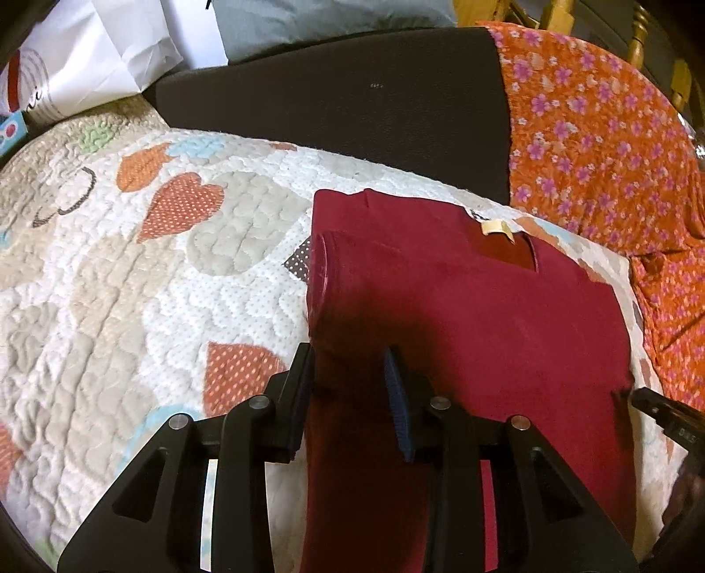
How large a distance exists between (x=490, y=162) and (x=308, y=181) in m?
0.277

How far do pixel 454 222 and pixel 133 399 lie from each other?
312mm

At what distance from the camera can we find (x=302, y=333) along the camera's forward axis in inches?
7.06

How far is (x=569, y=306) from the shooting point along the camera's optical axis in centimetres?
21.8

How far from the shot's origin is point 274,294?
7.53 inches

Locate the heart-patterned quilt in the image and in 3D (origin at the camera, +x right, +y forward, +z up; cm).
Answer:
(131, 272), at (-17.7, 16.9, 1.3)

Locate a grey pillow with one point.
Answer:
(317,22)

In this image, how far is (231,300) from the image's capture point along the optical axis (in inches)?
7.12

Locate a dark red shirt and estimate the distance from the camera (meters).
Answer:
(462, 300), 0.188 meters

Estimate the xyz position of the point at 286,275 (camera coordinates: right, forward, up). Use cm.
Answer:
(-4.7, 20.1, 1.0)

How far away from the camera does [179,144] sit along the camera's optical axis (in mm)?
277

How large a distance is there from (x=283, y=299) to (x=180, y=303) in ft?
0.254

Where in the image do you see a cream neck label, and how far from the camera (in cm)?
(495, 228), 26.3 cm

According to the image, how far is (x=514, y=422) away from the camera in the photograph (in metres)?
0.067

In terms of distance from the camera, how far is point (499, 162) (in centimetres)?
33.4

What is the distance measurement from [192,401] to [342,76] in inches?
15.56

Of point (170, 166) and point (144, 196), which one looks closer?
point (144, 196)

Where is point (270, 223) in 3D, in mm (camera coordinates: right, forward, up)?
(-69, 226, 57)

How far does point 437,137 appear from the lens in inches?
12.84

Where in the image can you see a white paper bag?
(88, 62)

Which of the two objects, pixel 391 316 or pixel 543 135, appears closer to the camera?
pixel 391 316

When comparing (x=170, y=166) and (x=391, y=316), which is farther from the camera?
(x=170, y=166)
